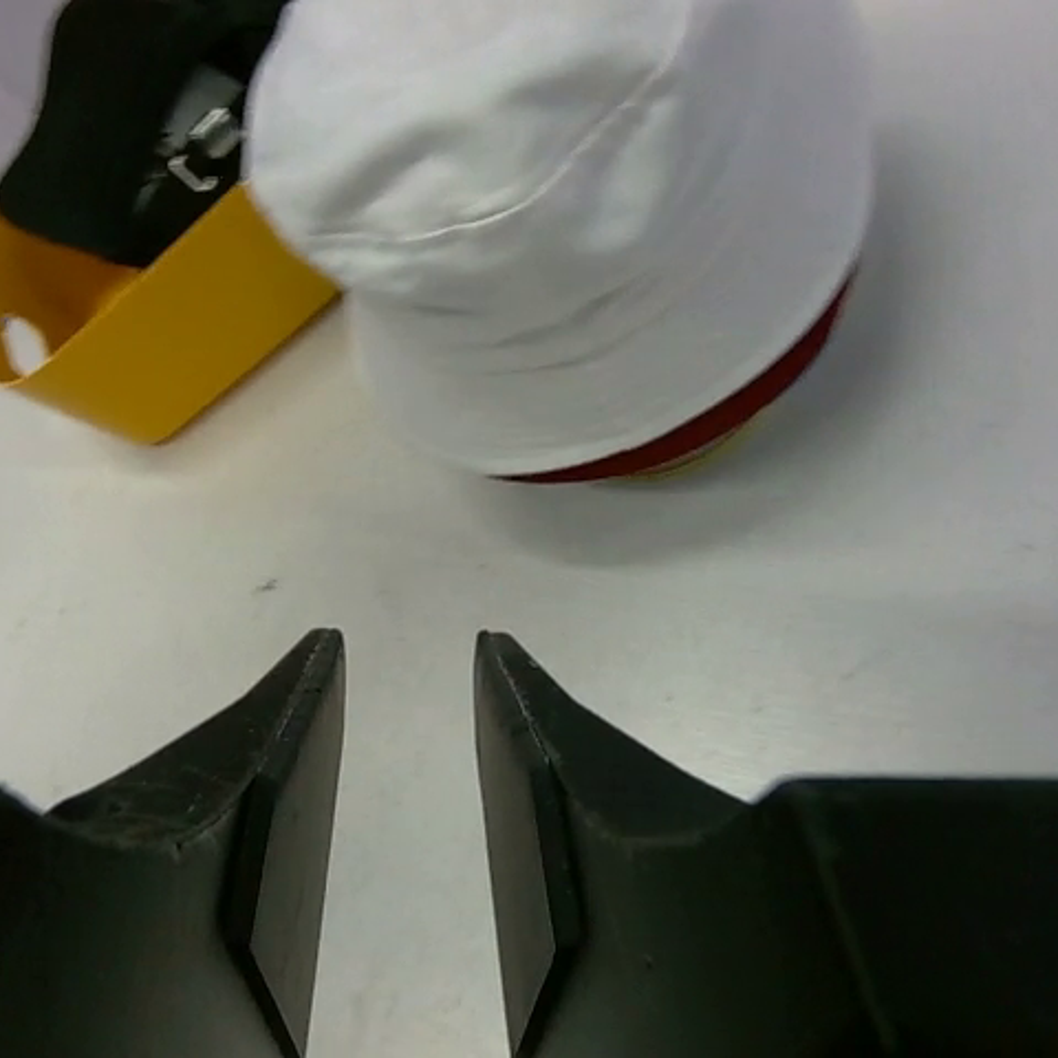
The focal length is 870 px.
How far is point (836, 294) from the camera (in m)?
0.309
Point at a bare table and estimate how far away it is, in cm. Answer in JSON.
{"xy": [814, 664], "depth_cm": 35.2}
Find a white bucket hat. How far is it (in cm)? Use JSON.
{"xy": [569, 221], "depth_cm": 24.6}
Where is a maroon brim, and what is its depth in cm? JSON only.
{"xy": [746, 408], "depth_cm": 32.4}
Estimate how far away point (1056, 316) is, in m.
0.357
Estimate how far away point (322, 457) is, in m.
0.529
